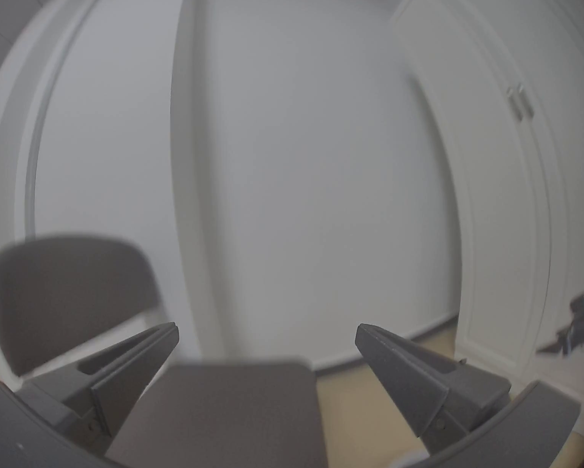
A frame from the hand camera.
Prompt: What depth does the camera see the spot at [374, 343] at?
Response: About 8.1 centimeters from the camera.

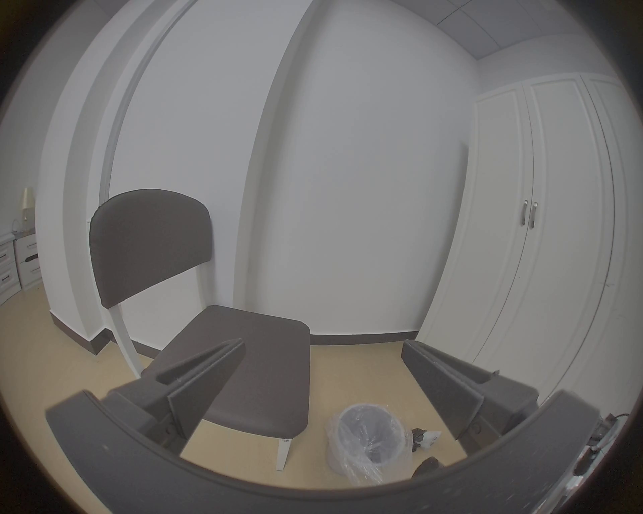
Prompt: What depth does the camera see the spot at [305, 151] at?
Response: About 75.8 centimeters from the camera.

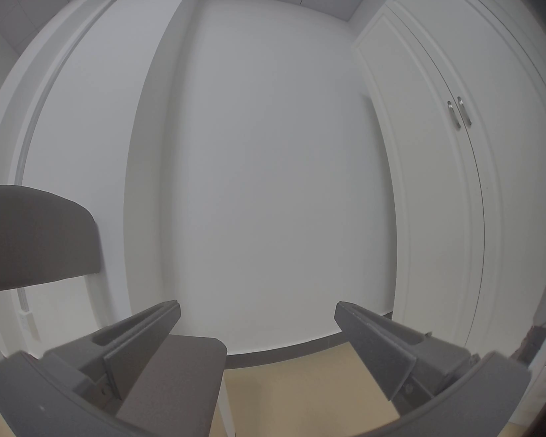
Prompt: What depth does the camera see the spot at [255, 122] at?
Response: About 79.1 centimeters from the camera.

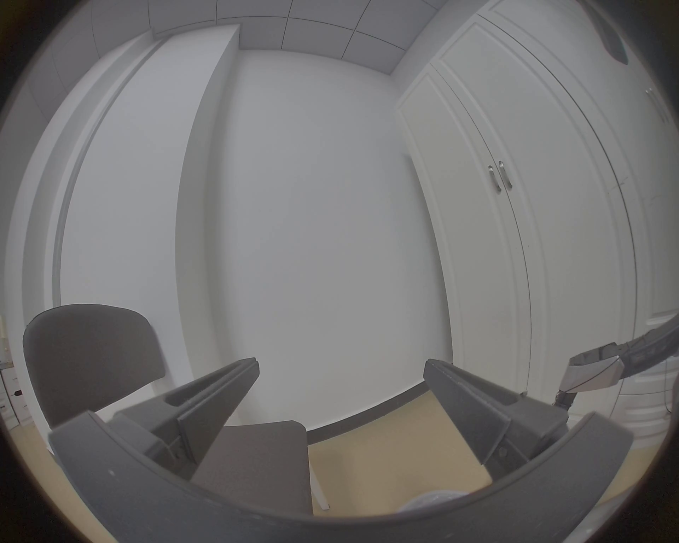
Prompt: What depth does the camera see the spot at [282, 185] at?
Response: About 83.1 centimeters from the camera.

